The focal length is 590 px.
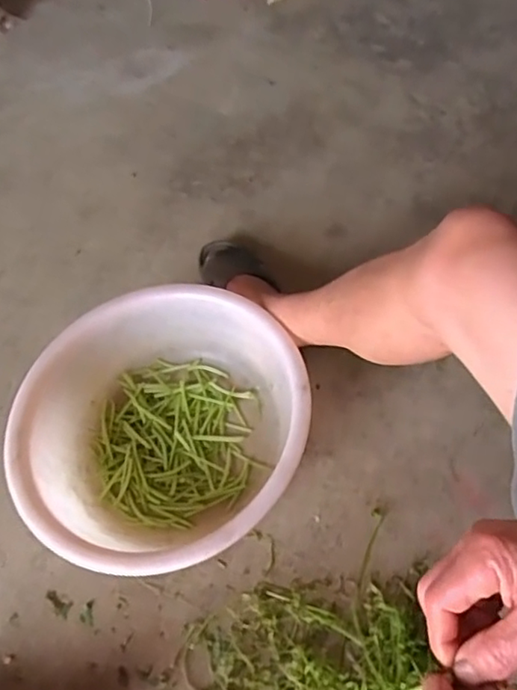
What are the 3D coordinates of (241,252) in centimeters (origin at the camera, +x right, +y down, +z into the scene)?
(-2.7, -15.9, 99.3)

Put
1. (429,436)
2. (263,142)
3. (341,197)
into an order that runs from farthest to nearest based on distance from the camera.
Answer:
(263,142), (341,197), (429,436)

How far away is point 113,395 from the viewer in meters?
0.900

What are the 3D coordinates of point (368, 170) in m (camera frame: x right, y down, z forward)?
(0.219, -0.347, 1.127)

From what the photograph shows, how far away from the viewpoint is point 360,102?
4.211ft

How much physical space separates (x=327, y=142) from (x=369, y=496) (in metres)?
0.731

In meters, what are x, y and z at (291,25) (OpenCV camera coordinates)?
(0.089, -0.861, 1.501)

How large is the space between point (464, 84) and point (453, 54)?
0.173 meters

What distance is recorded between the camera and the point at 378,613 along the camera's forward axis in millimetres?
728

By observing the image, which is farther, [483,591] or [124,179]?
[124,179]

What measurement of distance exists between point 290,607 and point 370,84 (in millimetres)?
1118

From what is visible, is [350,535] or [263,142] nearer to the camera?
[350,535]

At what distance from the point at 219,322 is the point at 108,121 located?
0.644 metres

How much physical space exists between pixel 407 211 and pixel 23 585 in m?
0.823

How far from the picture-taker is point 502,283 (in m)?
0.452

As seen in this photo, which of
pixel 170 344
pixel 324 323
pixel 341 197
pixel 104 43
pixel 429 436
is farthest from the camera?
pixel 104 43

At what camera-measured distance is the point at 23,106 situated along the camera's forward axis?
1.271 metres

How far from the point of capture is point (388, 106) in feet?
4.076

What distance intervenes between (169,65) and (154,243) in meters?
0.622

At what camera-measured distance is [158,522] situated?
811 millimetres

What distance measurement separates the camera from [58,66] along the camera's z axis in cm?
145.8

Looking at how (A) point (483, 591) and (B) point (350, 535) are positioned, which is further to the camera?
(B) point (350, 535)

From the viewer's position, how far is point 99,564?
2.259ft
